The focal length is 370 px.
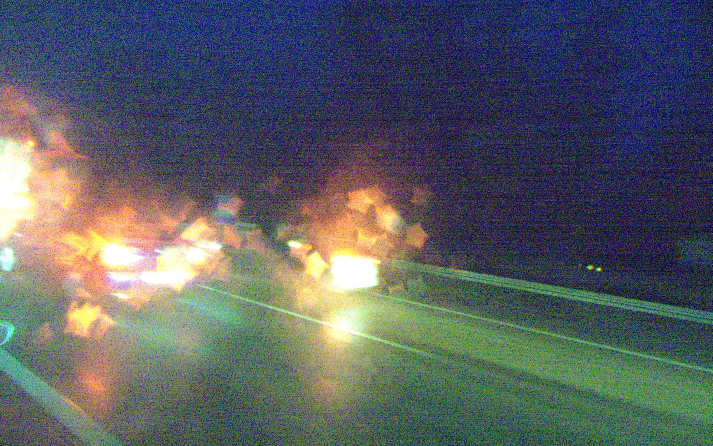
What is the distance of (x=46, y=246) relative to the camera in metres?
5.47

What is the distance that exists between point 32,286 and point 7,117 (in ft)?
66.3

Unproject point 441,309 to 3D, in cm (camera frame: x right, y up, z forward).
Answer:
(205, -179, 899)

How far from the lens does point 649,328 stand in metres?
9.98

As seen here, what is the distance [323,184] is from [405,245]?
13.6 metres

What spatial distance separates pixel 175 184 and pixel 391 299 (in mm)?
33797

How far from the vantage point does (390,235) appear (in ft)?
72.5

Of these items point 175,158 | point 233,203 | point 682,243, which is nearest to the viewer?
point 233,203

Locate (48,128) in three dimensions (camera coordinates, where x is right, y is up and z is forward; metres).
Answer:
(-17.36, 5.64, 20.55)

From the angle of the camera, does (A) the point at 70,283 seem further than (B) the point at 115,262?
Yes

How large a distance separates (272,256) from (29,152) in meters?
20.4

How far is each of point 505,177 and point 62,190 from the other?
965 inches

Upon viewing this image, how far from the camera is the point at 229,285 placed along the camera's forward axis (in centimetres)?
511

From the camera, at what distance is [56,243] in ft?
17.4

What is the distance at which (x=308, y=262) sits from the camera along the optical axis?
812cm

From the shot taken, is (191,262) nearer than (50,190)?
Yes

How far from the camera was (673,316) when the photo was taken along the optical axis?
31.7 feet

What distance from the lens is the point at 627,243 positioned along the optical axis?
2383 cm

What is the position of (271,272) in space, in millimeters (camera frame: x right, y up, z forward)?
(-2029, -890, 8552)

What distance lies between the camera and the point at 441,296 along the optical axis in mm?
12656

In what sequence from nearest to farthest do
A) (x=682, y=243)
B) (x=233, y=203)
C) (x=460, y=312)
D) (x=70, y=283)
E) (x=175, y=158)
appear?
1. (x=70, y=283)
2. (x=460, y=312)
3. (x=233, y=203)
4. (x=682, y=243)
5. (x=175, y=158)

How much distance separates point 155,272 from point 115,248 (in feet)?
2.71
